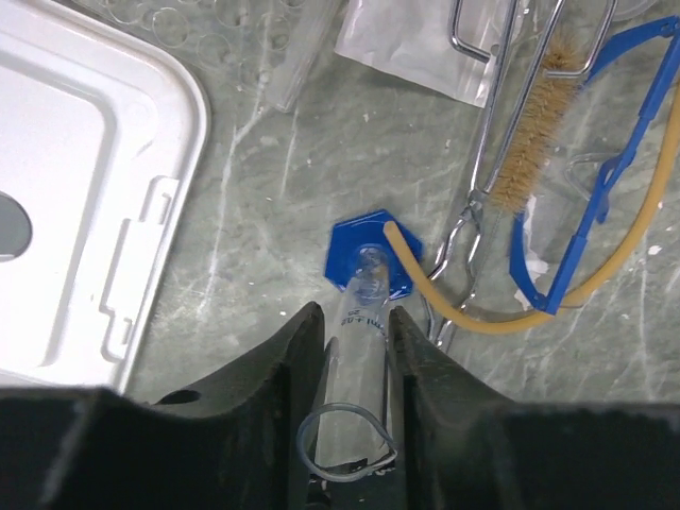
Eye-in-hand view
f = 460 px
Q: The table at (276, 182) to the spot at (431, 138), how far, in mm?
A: The distance is about 87 mm.
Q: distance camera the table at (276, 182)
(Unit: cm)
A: Estimated at 25.0 cm.
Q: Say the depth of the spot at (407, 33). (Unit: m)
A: The camera is 0.212 m from the spot at (407, 33).
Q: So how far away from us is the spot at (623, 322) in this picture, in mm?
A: Estimated at 287 mm.
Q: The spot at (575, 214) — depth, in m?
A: Maybe 0.263 m.
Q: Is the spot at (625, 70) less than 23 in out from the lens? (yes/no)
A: yes
